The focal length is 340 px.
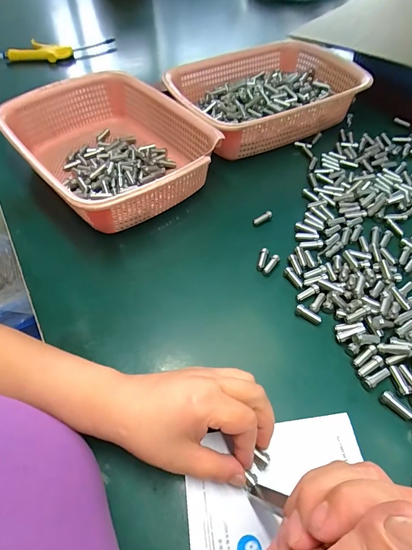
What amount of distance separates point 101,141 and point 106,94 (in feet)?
0.270

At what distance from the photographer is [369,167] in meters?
0.491

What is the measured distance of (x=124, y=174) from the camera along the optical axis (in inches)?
18.15

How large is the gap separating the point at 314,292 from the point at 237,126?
0.240 m

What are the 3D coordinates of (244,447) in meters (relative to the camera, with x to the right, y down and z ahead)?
(0.028, 0.125, 0.249)

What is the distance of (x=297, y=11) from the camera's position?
0.940 meters

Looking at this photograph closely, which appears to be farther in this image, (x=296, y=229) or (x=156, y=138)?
(x=156, y=138)

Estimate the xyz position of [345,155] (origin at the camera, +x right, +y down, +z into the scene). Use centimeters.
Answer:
(20.8, -17.9, 51.0)

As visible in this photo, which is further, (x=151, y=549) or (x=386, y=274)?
(x=386, y=274)

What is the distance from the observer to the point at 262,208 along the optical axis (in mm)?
444

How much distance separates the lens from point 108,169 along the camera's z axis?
45.0cm

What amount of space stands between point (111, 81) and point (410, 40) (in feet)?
1.802

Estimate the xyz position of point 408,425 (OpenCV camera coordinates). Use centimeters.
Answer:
(16.9, 12.6, 28.5)

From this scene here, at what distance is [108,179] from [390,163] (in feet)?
1.318

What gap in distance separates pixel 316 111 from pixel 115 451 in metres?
0.497

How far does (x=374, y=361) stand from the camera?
313 millimetres

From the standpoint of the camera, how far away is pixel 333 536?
13.1 cm

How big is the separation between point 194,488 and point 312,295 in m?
0.212

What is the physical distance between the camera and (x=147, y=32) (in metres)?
0.920

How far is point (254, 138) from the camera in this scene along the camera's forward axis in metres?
0.482

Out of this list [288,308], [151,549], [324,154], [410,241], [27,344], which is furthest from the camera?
[324,154]

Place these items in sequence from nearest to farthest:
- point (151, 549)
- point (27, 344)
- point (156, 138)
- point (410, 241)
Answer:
point (151, 549) → point (27, 344) → point (410, 241) → point (156, 138)
